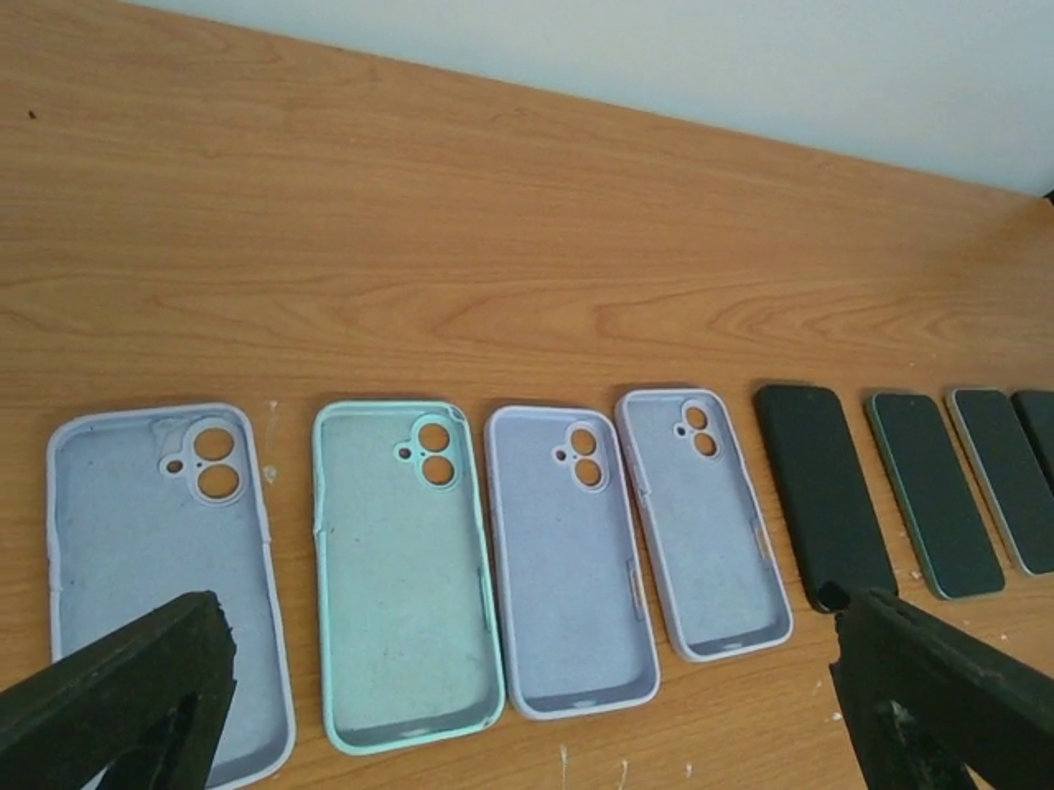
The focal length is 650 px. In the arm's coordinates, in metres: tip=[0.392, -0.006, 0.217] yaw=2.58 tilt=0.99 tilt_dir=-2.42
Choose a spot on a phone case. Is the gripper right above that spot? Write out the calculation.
Phone case: pixel (412, 659)
Spot straight below the gripper: (335, 700)
Error right in the image ≈ 0.031 m
Error up in the image ≈ 0.017 m
Image right, in the arm's axes = (cos(yaw), sin(yaw)) = (cos(2.58), sin(2.58)) = (-0.846, 0.533)
Image up, in the arm's axes = (-sin(yaw), cos(yaw)) = (-0.533, -0.846)
Move = error right × image right + error up × image up = 0.031 × (-0.846, 0.533) + 0.017 × (-0.533, -0.846) = (-0.035, 0.002) m
Target = tip + move = (0.392, -0.006) + (-0.035, 0.002) = (0.357, -0.004) m
Length of the move = √((-0.035)² + 0.002²) = 0.035 m
Lined up (within 0.02 m)? 0.035 ≥ 0.02, so no
